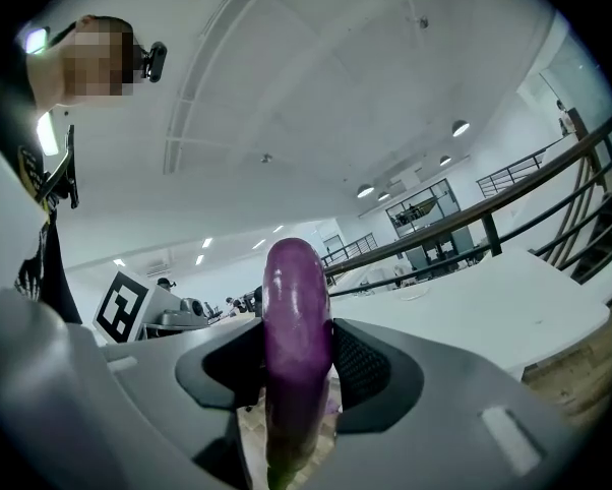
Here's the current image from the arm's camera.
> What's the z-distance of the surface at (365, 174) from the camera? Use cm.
532.8 centimetres
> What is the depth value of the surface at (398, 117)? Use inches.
118.9 inches
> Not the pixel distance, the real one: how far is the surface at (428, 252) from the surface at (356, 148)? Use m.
6.270 metres
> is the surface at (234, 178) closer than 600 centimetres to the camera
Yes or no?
Yes
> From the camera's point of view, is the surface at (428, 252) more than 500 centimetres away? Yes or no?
Yes
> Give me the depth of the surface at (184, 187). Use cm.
216.3 centimetres
